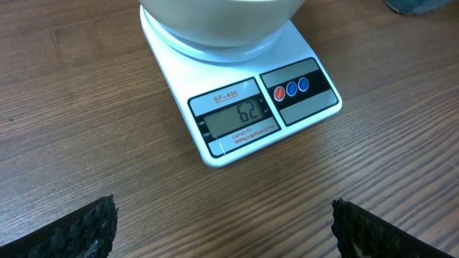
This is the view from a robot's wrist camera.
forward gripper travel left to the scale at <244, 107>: 12.3 cm
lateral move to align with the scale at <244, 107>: Right: 1.3 cm
